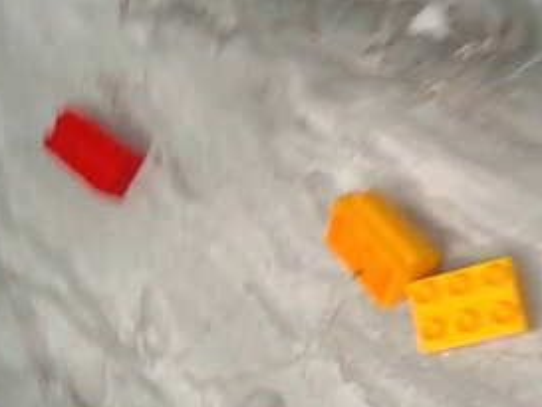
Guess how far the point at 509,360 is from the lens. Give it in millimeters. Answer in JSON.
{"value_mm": 335}
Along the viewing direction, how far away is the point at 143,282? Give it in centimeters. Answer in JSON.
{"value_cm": 45.8}
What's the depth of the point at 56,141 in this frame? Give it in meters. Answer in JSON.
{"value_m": 0.491}
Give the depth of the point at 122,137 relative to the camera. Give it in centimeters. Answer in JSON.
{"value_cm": 49.0}
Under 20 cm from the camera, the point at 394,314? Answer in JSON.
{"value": false}
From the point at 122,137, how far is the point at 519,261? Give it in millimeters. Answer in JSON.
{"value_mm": 260}
